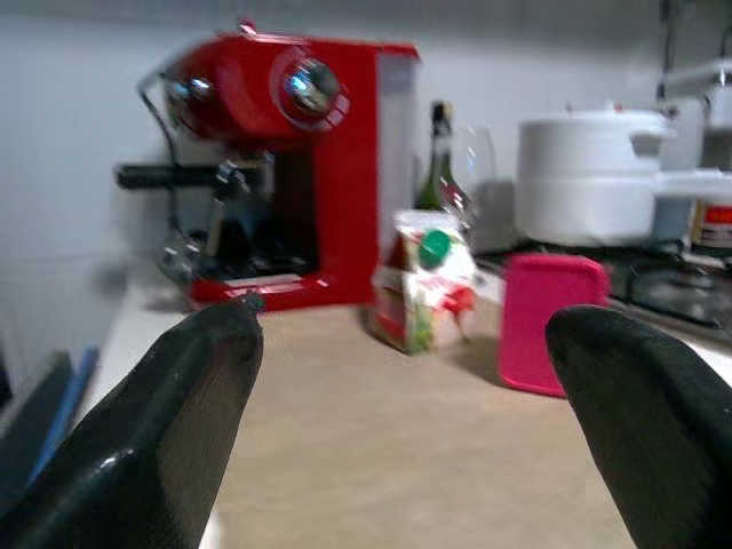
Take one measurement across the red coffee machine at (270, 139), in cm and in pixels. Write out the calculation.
True size ≈ 24.7 cm
Opposite edges: (249, 291), (285, 35)
Size in the image = √((285 - 249)² + (291 - 35)²) = 259 px
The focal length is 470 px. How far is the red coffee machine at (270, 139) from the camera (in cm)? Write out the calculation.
Depth = focal length · true size / size in the image = 470 · 24.7 / 259 = 44.8 cm
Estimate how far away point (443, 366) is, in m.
0.37
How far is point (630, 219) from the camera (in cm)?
61.7
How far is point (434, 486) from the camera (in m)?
0.23
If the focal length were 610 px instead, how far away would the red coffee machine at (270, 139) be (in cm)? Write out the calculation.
Depth = focal length · true size / size in the image = 610 · 24.7 / 259 = 58.2 cm
